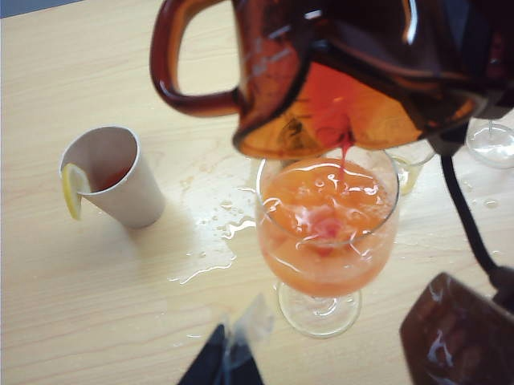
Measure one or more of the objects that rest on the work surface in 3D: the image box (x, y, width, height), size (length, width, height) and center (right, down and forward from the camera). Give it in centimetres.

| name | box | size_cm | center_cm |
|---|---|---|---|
| stemmed glass | [256, 148, 143, 190] | [7.6, 7.5, 17.7] | [4.8, 5.2, 26.0] |

